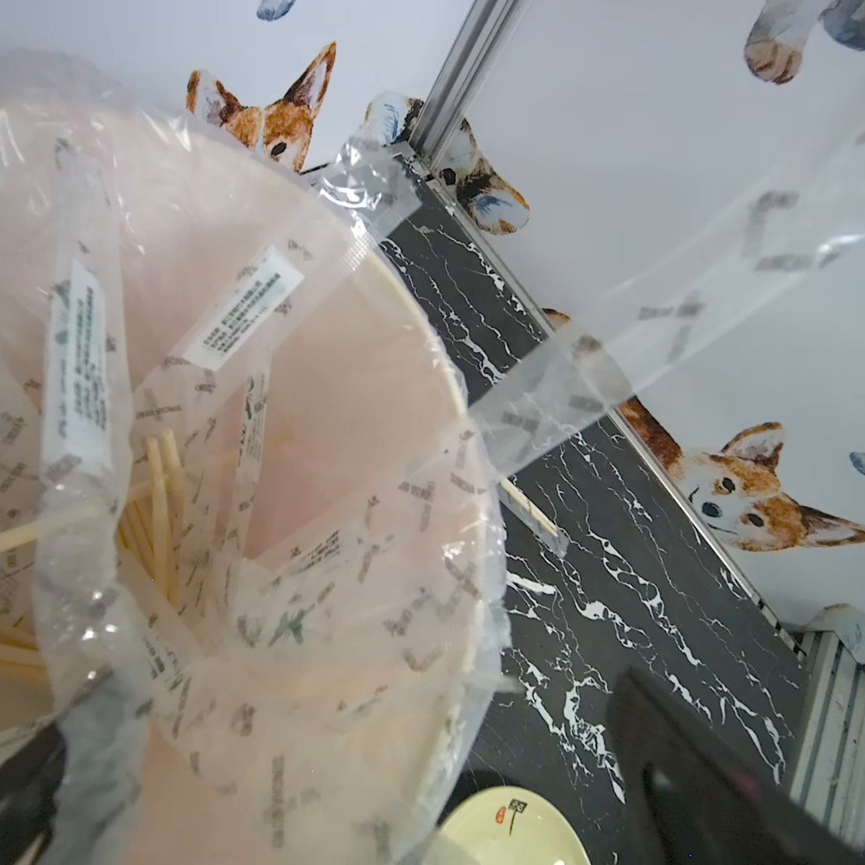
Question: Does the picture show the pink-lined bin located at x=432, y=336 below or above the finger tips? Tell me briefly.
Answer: The pink-lined bin located at x=432, y=336 appears above the finger tips in the picture.

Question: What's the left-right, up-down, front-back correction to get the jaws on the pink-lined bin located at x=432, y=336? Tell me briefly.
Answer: About 0.016 m to the right, 0.044 m up and 0.080 m forward.

